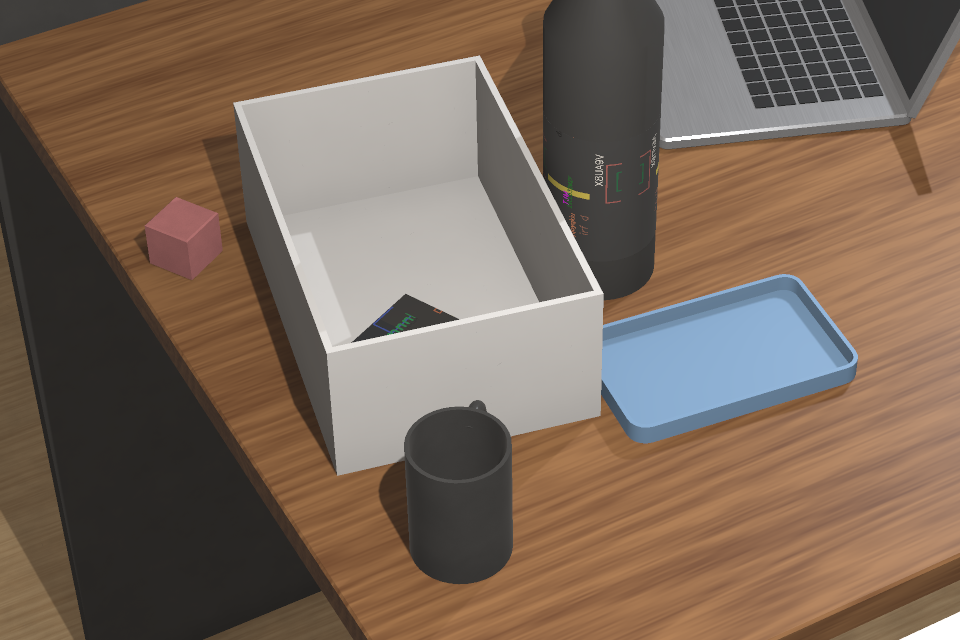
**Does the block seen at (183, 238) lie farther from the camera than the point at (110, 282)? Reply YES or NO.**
NO

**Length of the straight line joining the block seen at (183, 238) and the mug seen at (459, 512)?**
Around 1.3 ft

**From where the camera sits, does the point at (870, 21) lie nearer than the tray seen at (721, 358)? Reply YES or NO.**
NO

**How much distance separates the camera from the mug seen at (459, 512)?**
Around 5.0 ft

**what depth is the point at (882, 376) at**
Around 5.7 ft

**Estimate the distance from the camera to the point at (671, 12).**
Around 6.8 ft

